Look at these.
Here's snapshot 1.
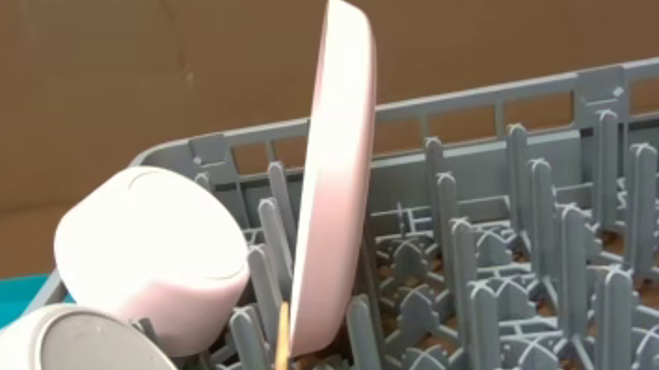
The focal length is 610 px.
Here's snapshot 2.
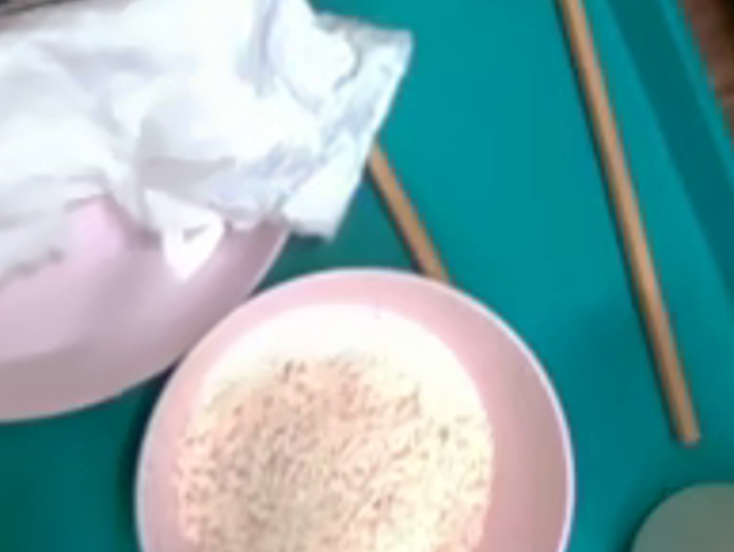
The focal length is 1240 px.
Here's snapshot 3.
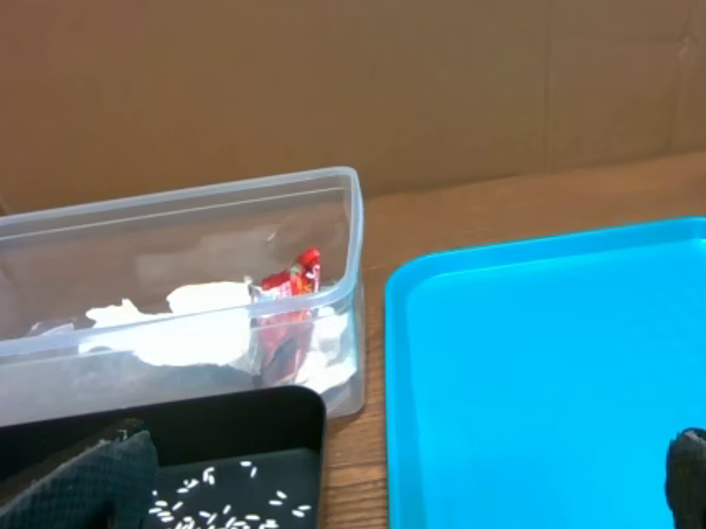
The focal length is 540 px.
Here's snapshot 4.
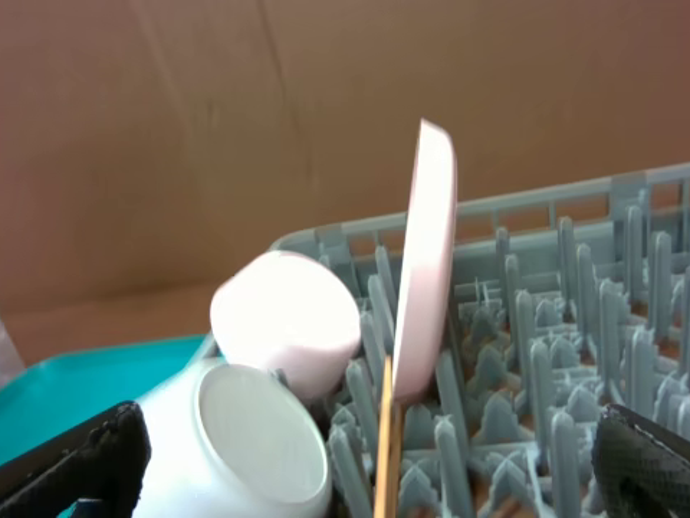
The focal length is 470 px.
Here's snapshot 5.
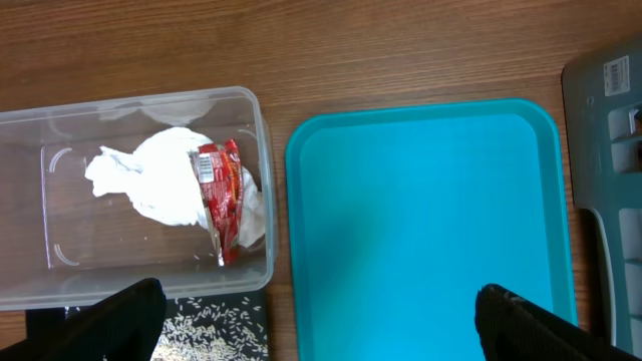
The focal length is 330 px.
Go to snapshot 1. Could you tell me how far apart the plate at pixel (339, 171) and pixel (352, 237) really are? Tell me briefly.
Best guess: 2.7 cm.

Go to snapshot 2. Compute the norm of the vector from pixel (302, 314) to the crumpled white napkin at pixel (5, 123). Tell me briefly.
The distance is about 9.6 cm.

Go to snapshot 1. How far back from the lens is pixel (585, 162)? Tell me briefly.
About 45.2 cm.

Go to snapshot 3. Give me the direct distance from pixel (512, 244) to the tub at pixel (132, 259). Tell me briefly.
It's about 31.5 cm.

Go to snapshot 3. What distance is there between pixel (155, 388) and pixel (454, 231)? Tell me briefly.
Roughly 30.9 cm.

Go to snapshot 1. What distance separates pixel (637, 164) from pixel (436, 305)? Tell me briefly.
Roughly 13.5 cm in a straight line.

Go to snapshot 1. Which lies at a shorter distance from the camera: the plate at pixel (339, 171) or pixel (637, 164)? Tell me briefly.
The plate at pixel (339, 171) is nearer the lens.

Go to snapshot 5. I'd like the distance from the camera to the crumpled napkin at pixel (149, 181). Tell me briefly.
Roughly 36.7 cm.

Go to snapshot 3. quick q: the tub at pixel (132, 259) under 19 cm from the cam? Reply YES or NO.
NO.

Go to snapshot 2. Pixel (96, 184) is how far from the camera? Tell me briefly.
I'd say 35.2 cm.

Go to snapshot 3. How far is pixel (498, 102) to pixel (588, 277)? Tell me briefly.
Around 24.4 cm.

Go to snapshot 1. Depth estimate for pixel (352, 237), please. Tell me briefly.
Looks like 24.0 cm.

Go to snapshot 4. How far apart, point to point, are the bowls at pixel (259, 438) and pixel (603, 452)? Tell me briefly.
17.3 cm or so.

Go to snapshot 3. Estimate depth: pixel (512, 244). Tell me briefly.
About 43.5 cm.

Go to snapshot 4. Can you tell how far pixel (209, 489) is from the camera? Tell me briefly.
The depth is 19.1 cm.

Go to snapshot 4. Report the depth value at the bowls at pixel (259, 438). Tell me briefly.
That's 22.8 cm.

